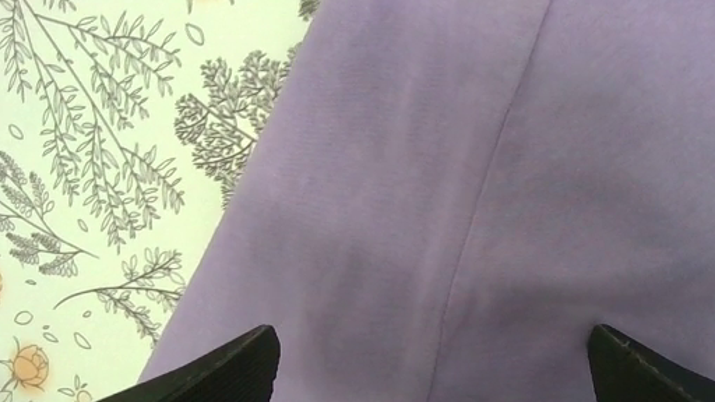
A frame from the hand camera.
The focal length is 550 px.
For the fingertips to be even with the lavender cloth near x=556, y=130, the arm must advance 44 millimeters.
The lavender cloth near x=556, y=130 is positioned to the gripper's right.
